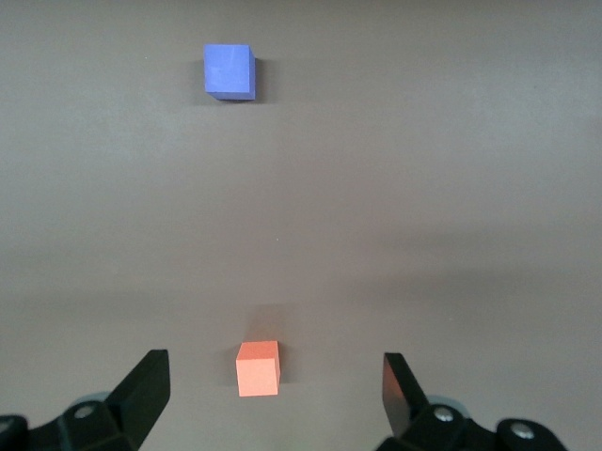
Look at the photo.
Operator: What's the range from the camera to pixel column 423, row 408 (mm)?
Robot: 113 millimetres.
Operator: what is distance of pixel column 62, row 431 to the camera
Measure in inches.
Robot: 4.0 inches.
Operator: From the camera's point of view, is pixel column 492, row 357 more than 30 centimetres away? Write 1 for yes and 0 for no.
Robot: 1
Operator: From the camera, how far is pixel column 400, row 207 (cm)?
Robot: 57.0 centimetres.
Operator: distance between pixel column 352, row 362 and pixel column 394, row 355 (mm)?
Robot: 515 millimetres.
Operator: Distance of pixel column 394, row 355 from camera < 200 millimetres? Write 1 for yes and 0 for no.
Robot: 1
